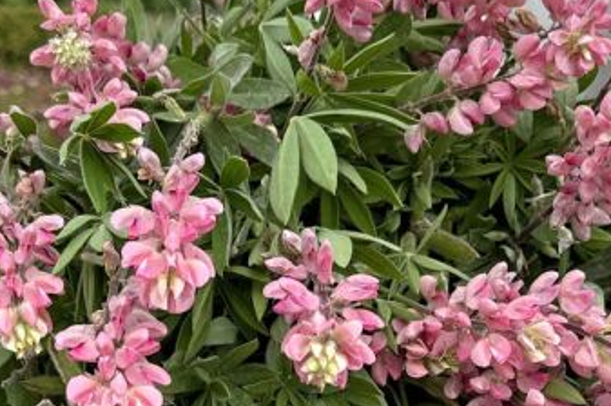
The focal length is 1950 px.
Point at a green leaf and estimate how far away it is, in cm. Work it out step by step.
Pixel: (285, 174)
Opposite edges: (280, 220), (292, 122)
Size in pixels = sqrt((292 - 280)^2 + (220 - 122)^2) = 99 px
Real size: about 5.0 cm
Depth = focal length * real size / size in pixels = 1950 * 5.0 / 99 = 98.5 cm
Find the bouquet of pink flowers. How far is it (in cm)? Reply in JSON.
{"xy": [381, 359], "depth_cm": 101.9}
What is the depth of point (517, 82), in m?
1.036
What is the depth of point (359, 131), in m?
1.068
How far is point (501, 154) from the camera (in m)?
1.110
